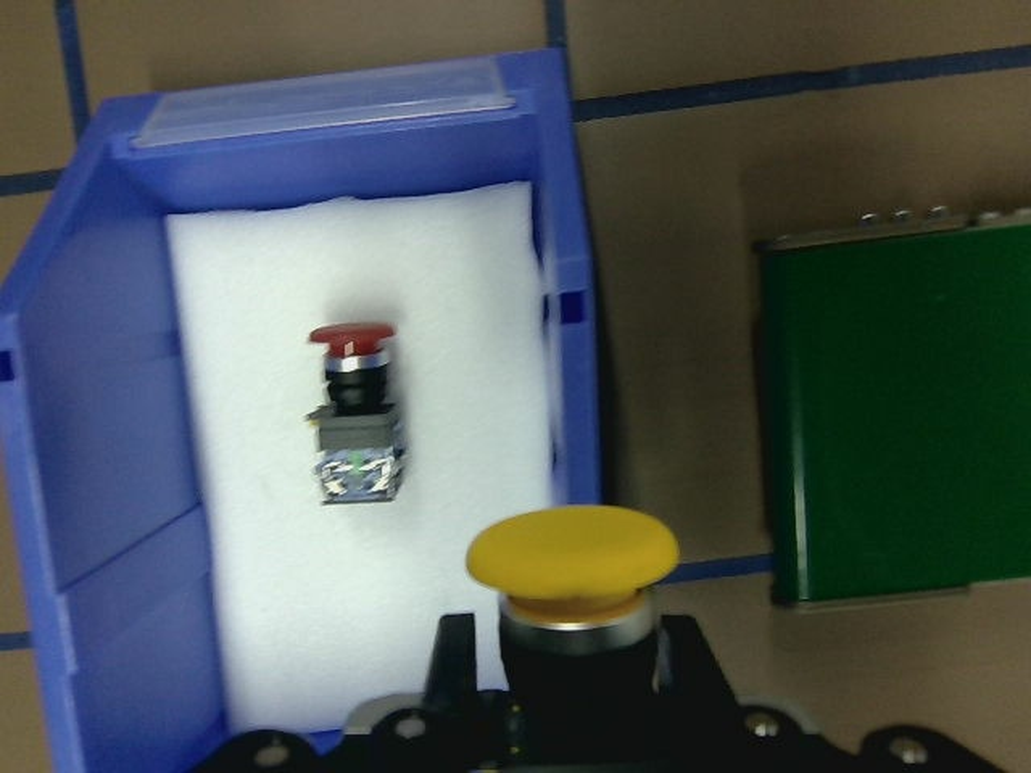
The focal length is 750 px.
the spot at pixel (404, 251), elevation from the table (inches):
1.2
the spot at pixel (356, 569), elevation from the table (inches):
1.2
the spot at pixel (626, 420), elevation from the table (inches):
0.0
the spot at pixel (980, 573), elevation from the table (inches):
2.8
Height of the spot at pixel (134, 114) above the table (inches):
2.2
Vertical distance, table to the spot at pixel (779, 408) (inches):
2.5
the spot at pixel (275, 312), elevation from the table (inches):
1.2
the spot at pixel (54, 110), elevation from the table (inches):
0.0
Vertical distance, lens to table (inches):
15.0
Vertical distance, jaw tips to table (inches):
9.1
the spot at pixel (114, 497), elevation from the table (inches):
3.8
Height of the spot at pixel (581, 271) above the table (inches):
5.4
